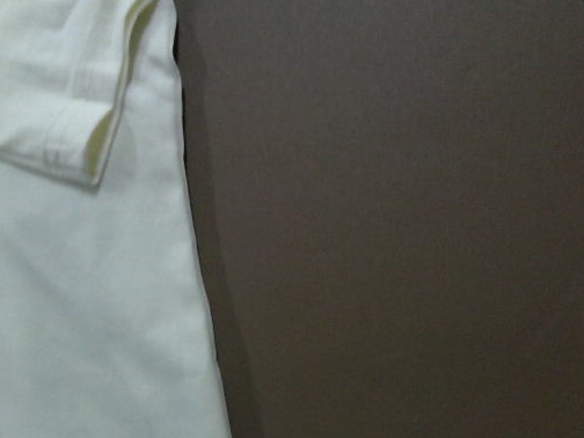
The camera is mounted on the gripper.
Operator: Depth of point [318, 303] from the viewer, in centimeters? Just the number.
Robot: 19.5
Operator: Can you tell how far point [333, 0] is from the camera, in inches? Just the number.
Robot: 7.7
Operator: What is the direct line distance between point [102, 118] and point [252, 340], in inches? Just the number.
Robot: 4.0
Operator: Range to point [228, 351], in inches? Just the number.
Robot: 7.8
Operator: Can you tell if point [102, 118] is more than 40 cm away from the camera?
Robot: no
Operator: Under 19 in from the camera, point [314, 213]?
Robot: yes
